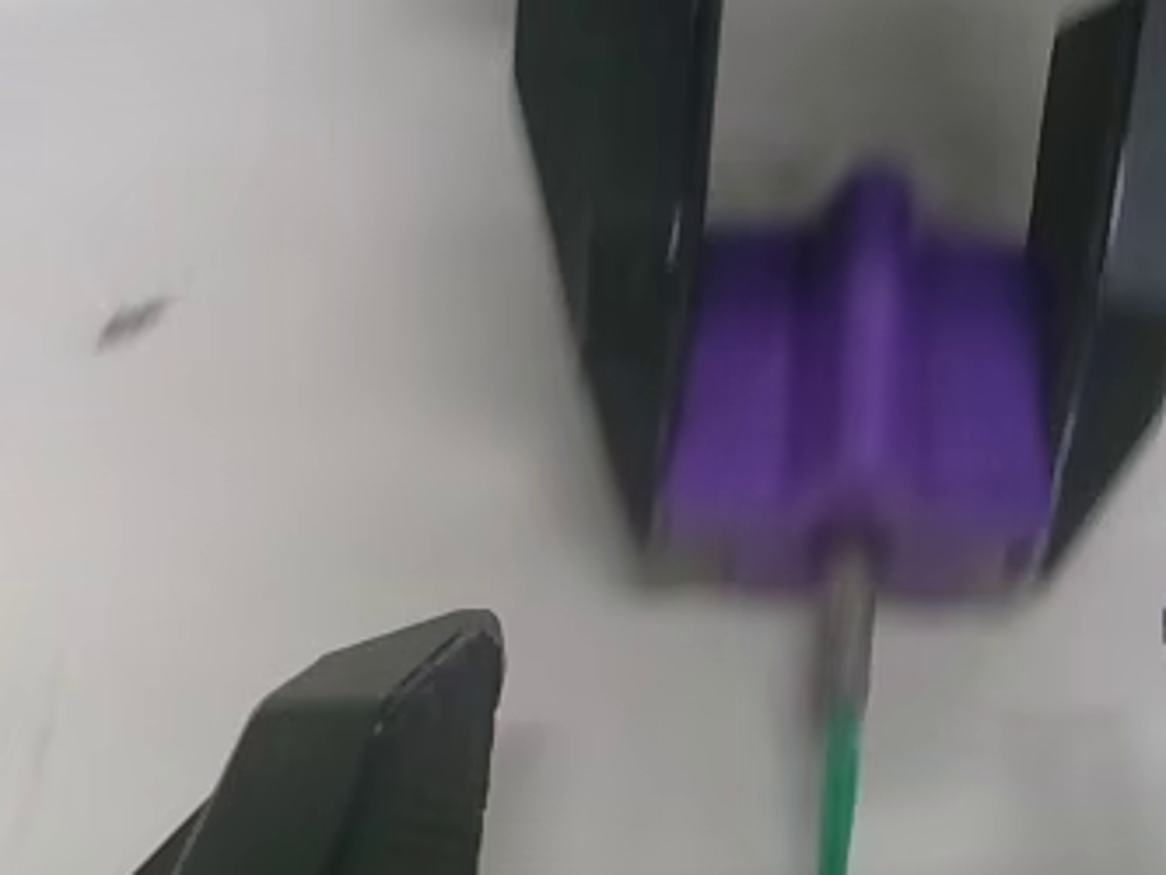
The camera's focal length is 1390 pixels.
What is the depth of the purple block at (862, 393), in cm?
11.7
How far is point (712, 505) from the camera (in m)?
0.11
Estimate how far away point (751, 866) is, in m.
0.12
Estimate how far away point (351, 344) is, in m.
0.14
